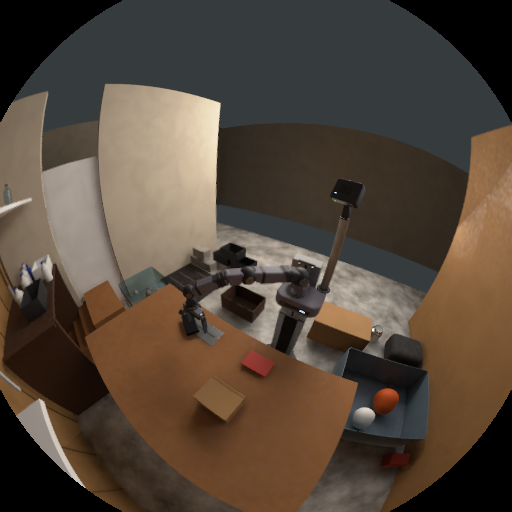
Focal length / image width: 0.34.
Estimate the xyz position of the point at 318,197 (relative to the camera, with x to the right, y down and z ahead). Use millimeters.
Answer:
(1982, -1855, 5061)

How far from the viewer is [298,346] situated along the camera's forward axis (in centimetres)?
177.7

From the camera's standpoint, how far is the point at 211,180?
9.493 feet

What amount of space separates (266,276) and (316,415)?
0.78 m

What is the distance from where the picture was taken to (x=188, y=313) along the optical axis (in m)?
0.94

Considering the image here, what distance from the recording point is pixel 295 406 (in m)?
0.62

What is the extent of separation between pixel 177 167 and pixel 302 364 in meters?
2.79

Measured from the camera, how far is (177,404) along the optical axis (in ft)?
1.88

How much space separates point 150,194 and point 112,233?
74.8cm

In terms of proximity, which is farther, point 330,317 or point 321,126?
point 321,126

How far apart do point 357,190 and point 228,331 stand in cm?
107.7

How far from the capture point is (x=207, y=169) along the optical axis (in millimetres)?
2712

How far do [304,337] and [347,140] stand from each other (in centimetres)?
520.0

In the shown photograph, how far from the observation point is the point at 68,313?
3.896 ft

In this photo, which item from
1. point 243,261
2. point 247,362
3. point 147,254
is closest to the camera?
point 247,362

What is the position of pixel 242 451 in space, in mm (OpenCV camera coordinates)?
(-59, 851, 406)

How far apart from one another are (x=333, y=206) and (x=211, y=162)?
388.9 centimetres

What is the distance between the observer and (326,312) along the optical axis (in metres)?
1.82

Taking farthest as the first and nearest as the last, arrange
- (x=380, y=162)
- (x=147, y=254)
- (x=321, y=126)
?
(x=321, y=126)
(x=380, y=162)
(x=147, y=254)

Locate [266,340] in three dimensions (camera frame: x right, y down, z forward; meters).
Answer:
(0.121, 0.975, 1.844)

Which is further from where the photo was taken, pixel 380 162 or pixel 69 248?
pixel 380 162

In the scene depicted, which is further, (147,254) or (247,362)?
(147,254)

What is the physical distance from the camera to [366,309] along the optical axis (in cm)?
229.3
